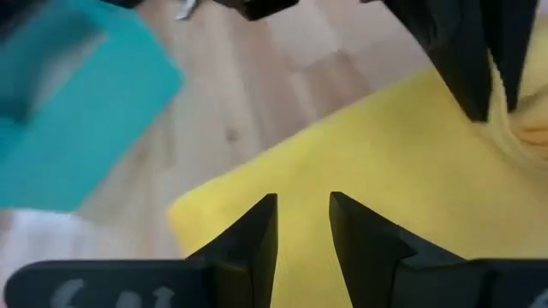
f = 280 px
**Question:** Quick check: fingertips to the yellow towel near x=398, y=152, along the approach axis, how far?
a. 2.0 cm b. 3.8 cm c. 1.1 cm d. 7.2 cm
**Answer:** b

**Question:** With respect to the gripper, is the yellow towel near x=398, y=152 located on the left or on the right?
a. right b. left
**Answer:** a

